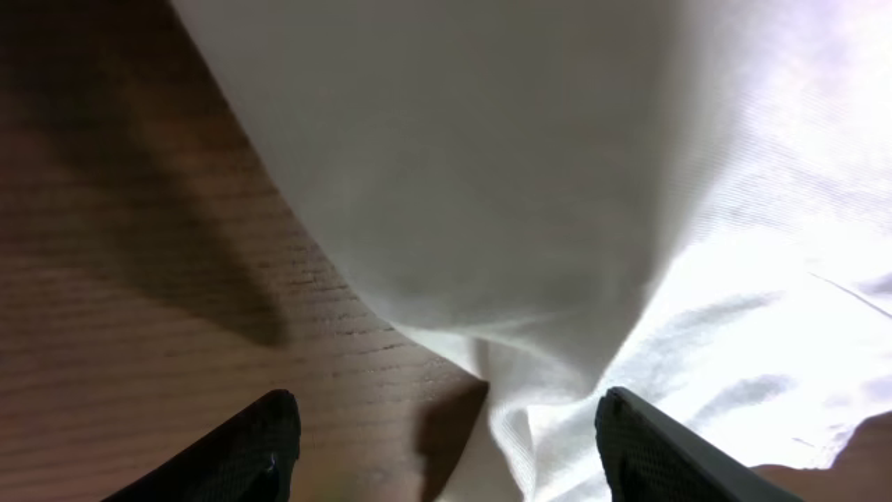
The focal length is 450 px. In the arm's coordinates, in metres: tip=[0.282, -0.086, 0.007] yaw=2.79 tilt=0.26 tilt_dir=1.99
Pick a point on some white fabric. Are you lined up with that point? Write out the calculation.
White fabric: pixel (580, 175)
Going straight down, the gripper lands at: (432, 350)
Error right in the image ≈ 0.029 m
Error up in the image ≈ 0.045 m
Image right, in the arm's axes = (cos(yaw), sin(yaw)) = (cos(2.79), sin(2.79)) = (-0.939, 0.344)
Image up, in the arm's axes = (-sin(yaw), cos(yaw)) = (-0.344, -0.939)
Move = error right × image right + error up × image up = 0.029 × (-0.939, 0.344) + 0.045 × (-0.344, -0.939) = (-0.043, -0.032) m
Goal = tip + move = (0.282, -0.086) + (-0.043, -0.032) = (0.239, -0.118) m
Distance to move = √((-0.043)² + (-0.032)²) = 0.054 m
Lined up (within 0.02 m)? 0.054 ≥ 0.02, so no
